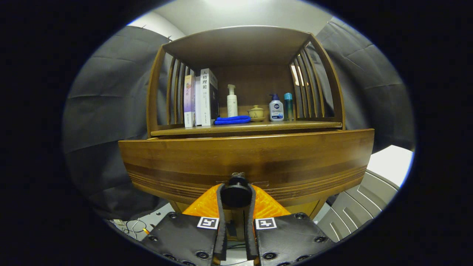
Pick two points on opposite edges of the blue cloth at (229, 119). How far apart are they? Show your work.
Actual size ≈ 13.6 cm
Opposite edges: (214, 121), (250, 118)
Size in the image = sqrt((250 - 214)^2 + (121 - 118)^2) = 36 px
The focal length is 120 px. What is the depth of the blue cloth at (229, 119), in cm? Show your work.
Depth = focal length * actual size / size in the image = 120 * 13.6 / 36 = 45.3 cm
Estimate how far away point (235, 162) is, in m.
0.160
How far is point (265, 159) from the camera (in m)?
0.156
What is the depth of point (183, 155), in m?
0.167
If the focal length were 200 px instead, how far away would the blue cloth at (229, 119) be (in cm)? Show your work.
Depth = focal length * actual size / size in the image = 200 * 13.6 / 36 = 75.6 cm
